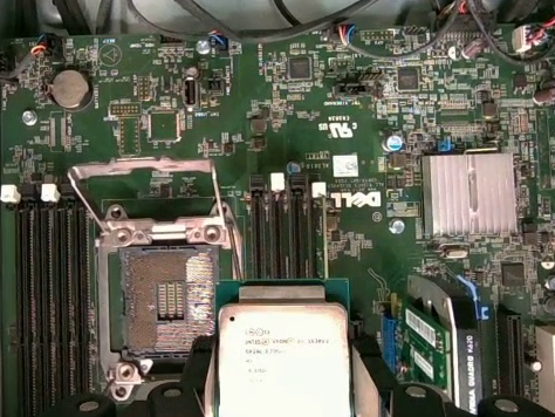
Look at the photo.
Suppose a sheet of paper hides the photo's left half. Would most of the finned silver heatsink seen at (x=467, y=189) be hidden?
no

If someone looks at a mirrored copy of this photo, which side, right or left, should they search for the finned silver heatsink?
left

